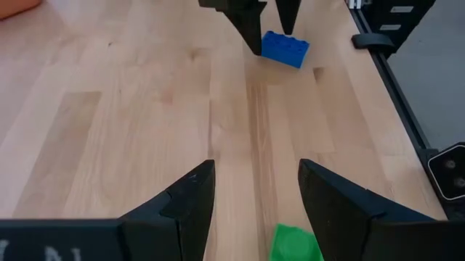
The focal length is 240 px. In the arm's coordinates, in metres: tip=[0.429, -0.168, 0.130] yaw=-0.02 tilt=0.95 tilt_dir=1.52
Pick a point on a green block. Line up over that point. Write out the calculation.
Green block: at (295, 243)
Going straight down, the gripper lands at: (241, 232)
Gap right in the image ≈ 0.038 m
Gap up in the image ≈ -0.015 m
Image right, in the arm's axes = (cos(yaw), sin(yaw)) = (cos(-0.02), sin(-0.02)) = (1.000, -0.020)
Image up, in the arm's axes = (-sin(yaw), cos(yaw)) = (0.020, 1.000)
Move = gap right · image right + gap up · image up = 0.038 · (1.000, -0.020) + (-0.015) · (0.020, 1.000) = (0.038, -0.016) m
Target = tip + move = (0.429, -0.168) + (0.038, -0.016) = (0.467, -0.184) m
Length of the move = √(0.038² + (-0.016)²) = 0.041 m
Lined up before the move (within 0.02 m)? 0.041 ≥ 0.02, so no
